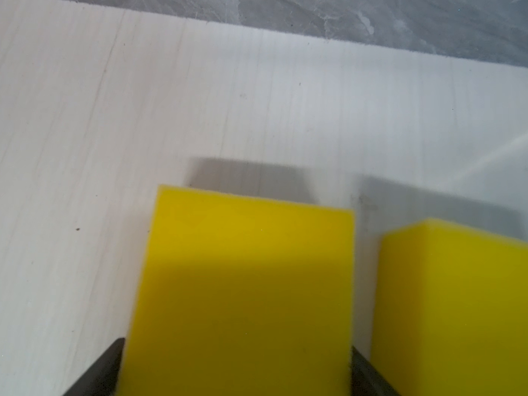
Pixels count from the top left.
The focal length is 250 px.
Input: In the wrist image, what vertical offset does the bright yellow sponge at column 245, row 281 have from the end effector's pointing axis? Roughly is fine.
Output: 0.03 m up
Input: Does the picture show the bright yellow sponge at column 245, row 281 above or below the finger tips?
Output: above
